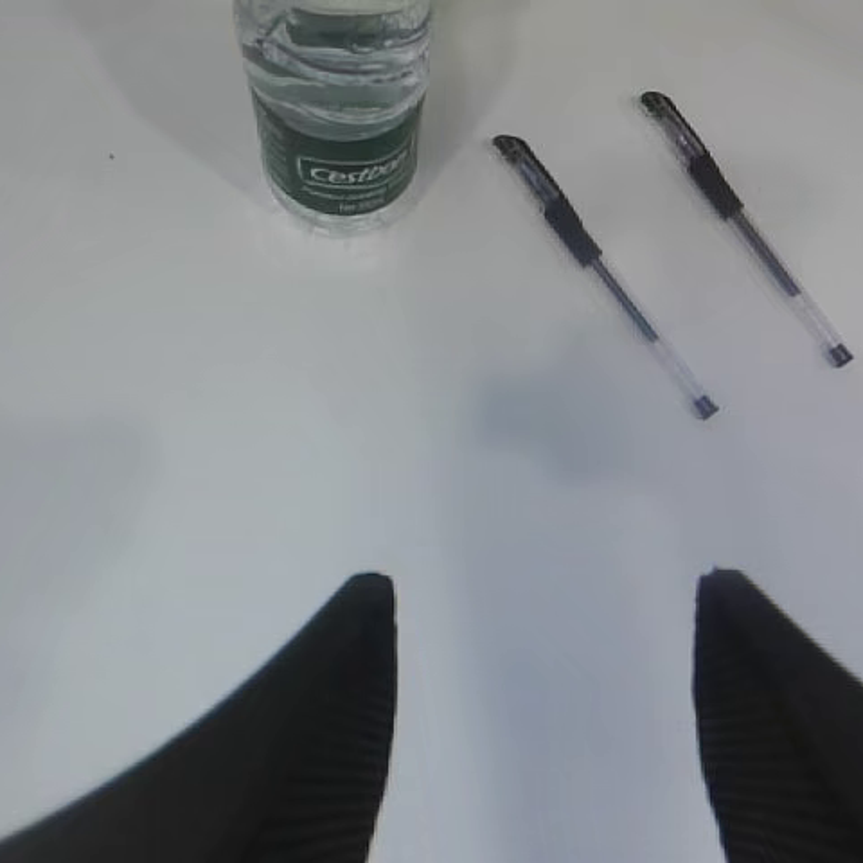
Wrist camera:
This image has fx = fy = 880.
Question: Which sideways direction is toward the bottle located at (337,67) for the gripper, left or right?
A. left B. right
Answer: A.

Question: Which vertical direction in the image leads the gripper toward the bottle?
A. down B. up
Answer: B.

